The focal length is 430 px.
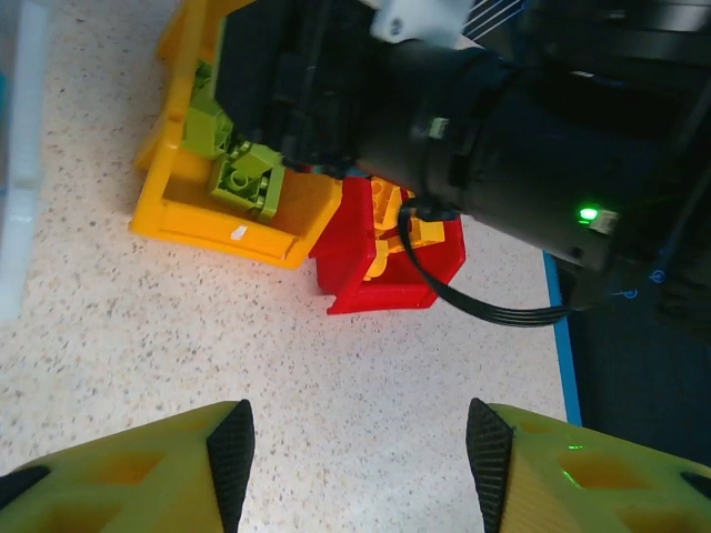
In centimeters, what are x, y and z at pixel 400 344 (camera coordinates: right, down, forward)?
(4.5, 7.8, 43.0)

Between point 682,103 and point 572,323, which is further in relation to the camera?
point 572,323

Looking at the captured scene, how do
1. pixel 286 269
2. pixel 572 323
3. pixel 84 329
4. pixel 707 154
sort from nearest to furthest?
pixel 707 154 → pixel 84 329 → pixel 286 269 → pixel 572 323

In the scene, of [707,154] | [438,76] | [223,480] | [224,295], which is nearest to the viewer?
[223,480]

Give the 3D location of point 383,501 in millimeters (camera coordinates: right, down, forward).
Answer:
(26, 212, 386)

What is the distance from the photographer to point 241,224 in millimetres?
287

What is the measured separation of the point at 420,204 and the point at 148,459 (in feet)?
0.43

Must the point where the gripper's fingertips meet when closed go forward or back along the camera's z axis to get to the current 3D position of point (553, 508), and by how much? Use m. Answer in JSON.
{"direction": "back", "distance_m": 0.038}

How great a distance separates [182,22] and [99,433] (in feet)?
0.85

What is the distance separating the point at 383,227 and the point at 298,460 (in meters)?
0.20

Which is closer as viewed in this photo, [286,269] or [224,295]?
[224,295]

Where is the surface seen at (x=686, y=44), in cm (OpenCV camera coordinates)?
(7.5, -5.0, 9.8)

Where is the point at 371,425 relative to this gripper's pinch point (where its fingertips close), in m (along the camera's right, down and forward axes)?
(0.013, 0.110, 0.297)

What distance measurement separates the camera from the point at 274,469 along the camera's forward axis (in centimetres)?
32.3

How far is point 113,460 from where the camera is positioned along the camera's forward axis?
0.222ft

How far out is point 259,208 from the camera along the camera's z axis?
322 mm

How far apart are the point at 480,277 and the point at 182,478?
1.681 feet

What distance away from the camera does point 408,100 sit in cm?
15.1

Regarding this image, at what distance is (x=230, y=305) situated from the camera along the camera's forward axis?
1.052 ft

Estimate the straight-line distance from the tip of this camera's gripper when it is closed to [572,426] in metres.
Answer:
0.04

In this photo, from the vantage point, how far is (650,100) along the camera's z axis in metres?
0.12

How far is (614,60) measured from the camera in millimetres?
106

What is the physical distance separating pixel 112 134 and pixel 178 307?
4.83 inches

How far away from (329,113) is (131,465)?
0.13 meters

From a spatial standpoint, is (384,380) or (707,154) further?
(384,380)

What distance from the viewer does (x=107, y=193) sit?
277mm

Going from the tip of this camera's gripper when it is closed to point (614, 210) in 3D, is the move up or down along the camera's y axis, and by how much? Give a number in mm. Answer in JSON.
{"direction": "up", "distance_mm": 49}
